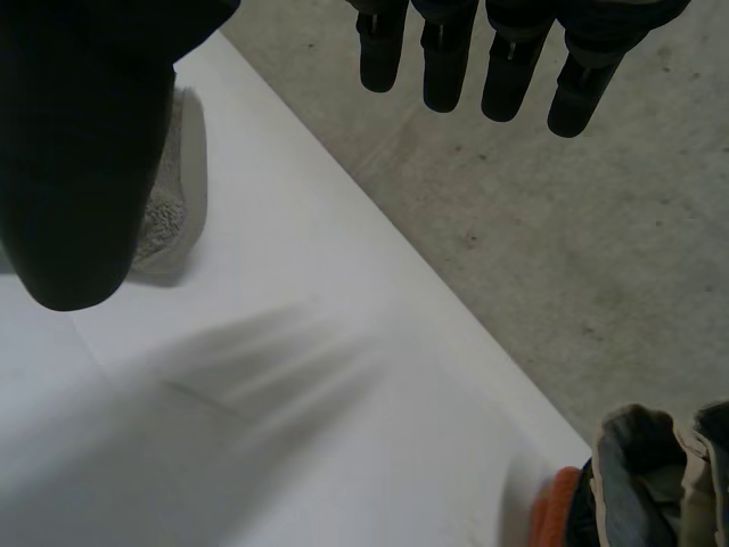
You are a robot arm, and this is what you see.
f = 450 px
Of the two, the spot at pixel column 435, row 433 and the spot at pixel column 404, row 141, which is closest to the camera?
the spot at pixel column 435, row 433

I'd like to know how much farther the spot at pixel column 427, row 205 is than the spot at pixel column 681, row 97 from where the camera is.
5.9 inches

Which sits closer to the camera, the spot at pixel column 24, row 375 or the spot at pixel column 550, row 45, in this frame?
the spot at pixel column 24, row 375

